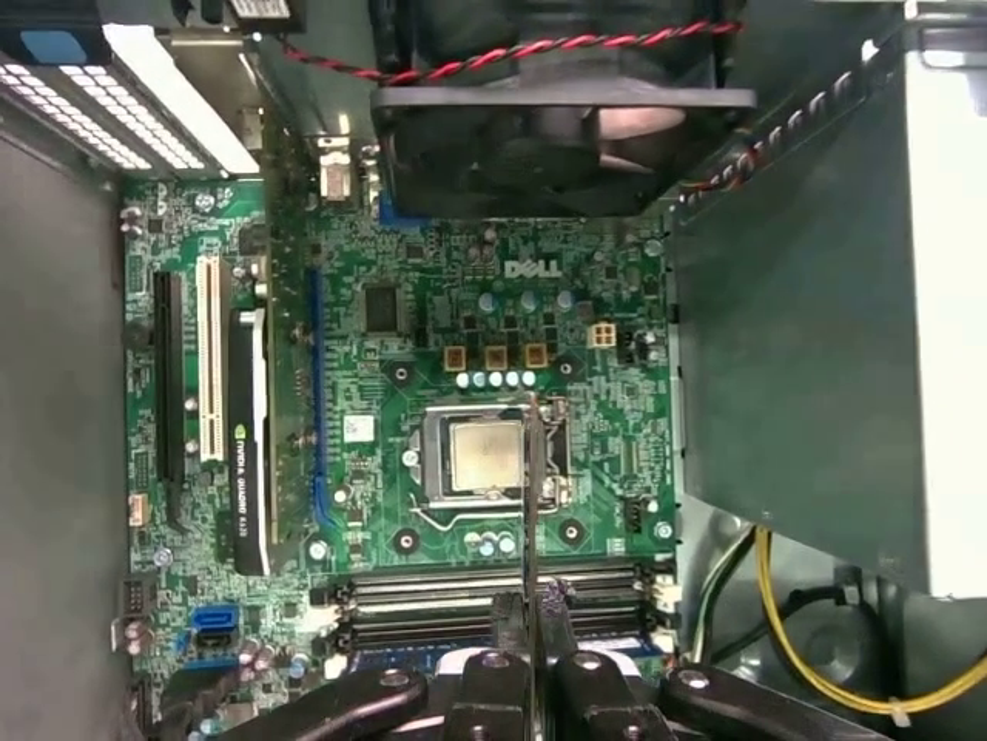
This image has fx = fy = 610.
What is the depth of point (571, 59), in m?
0.137
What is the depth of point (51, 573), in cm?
21.6
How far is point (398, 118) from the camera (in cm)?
14.2
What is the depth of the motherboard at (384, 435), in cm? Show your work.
True span ≈ 24.3 cm
Endpoints: (129, 430), (672, 441)
Apparent span = √((672 − 129)² + (441 − 430)²) = 543 px
Distance from the camera = focal length × true span / apparent span = 610 × 24.3 / 543 = 27.3 cm
